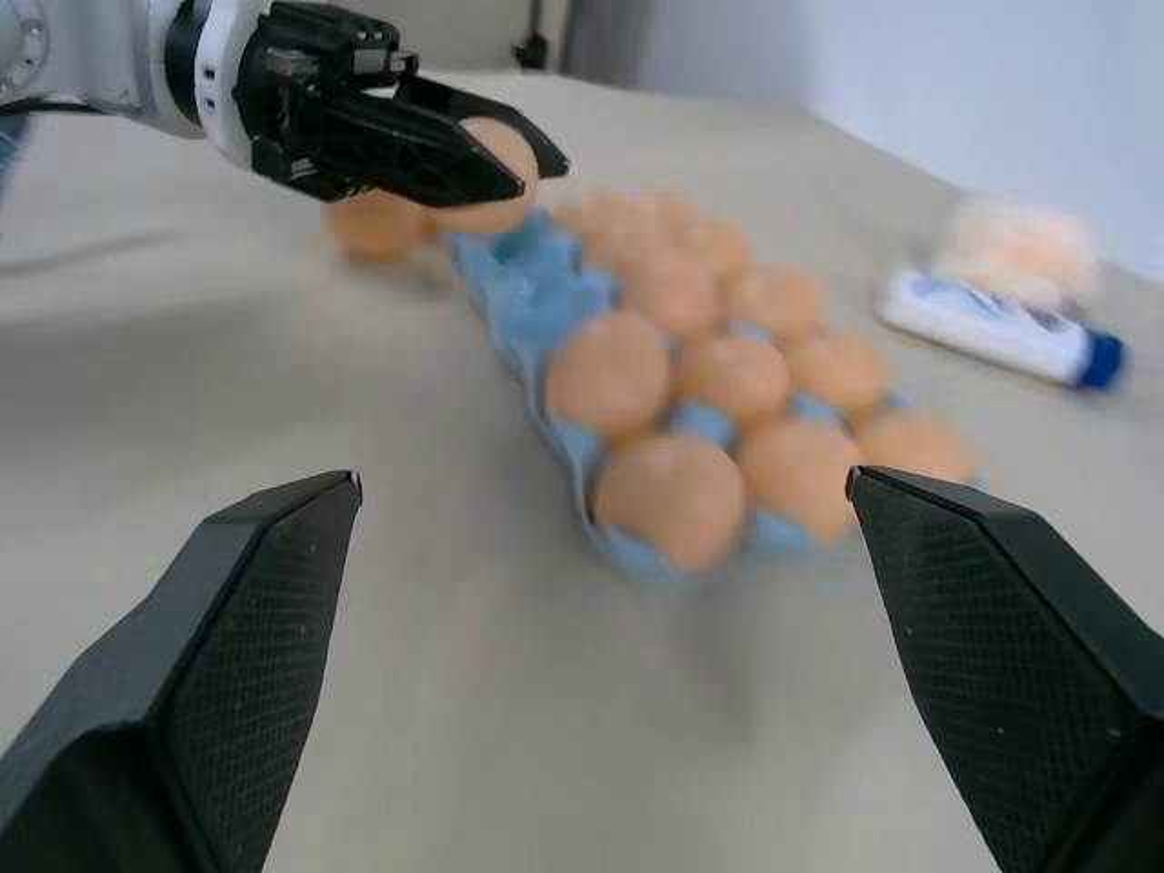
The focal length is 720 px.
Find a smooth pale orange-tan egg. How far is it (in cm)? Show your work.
Pixel: (673, 491)
Opposite edges: (610, 459), (741, 531)
Apparent size = √((741 − 610)² + (531 − 459)²) = 149 px
True size ≈ 4.3 cm
Distance = focal length × true size / apparent size = 720 × 4.3 / 149 = 20.8 cm
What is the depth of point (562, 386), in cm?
23.7
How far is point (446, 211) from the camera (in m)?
0.276
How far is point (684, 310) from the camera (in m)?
0.285
